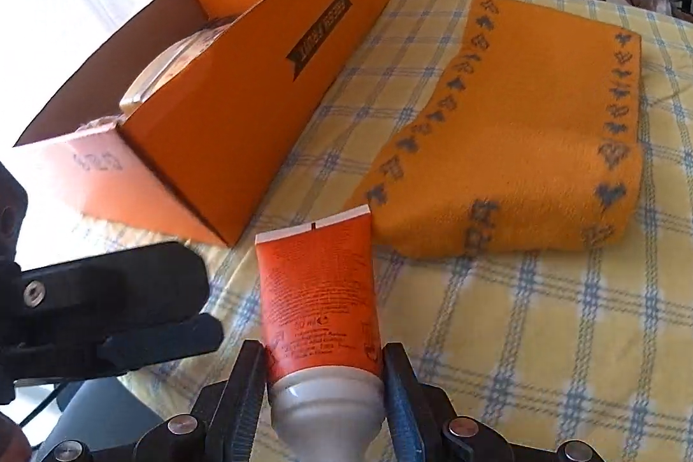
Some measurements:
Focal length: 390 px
Which way should the camera pan to bring the orange towel at pixel 520,153 to the middle of the frame: left or right?
A. right B. left
Answer:
A. right
Where would you grab the orange towel at pixel 520,153, its right or left side, to pull it out toward the nearest side edge of the image?
A. right B. left
Answer:
A. right
The cardboard box at pixel 191,164 should sit in the middle of the final image. Trimming is not allowed, only adding canvas: which side, right or left?
A. right B. left
Answer:
B. left
If the image were rotated by two quarter turns, would the cardboard box at pixel 191,164 sit on the left or right?
A. left B. right
Answer:
B. right
